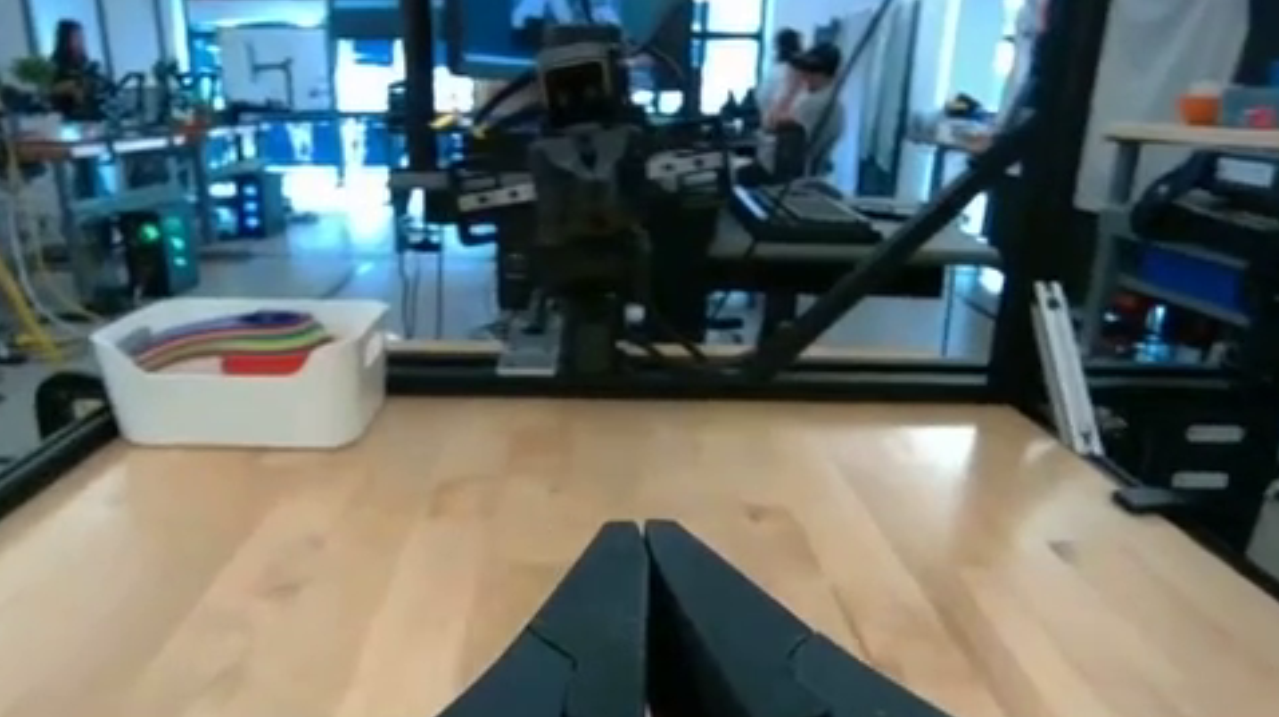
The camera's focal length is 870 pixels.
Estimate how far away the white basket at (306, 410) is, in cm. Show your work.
Real size: about 19.9 cm
Opposite edges: (102, 370), (383, 375)
Size in pixels = sqrt((383 - 102)^2 + (375 - 370)^2) = 281 px
Depth = focal length * real size / size in pixels = 870 * 19.9 / 281 = 61.6 cm
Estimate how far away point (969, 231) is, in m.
0.839
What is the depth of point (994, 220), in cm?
73.6
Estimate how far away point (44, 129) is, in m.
4.208
